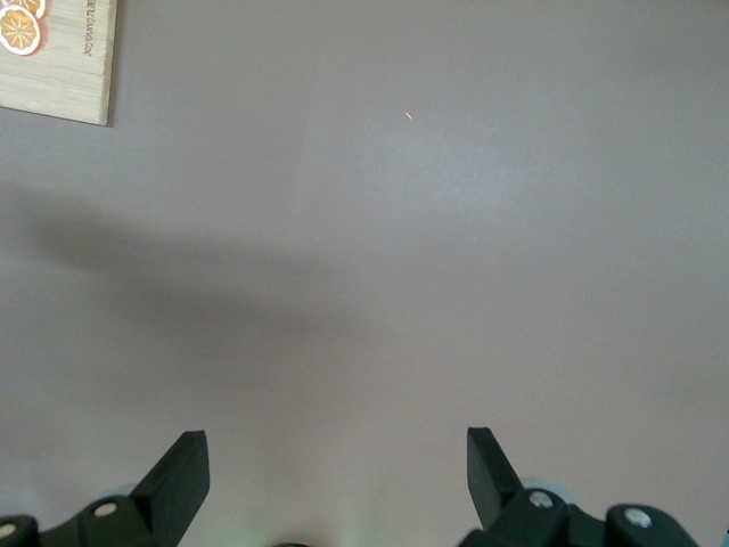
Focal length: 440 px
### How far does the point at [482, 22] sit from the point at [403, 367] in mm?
Roughly 489 mm.

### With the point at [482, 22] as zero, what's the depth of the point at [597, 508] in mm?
Roughly 122 mm.

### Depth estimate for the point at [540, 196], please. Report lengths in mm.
Roughly 614 mm.

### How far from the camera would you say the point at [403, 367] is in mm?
Roughly 662 mm.

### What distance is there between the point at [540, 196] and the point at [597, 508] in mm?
Roughly 507 mm.

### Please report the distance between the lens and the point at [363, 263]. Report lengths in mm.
Roughly 635 mm.

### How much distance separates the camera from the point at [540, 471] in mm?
Roughly 689 mm.

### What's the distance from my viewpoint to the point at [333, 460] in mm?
Roughly 691 mm.

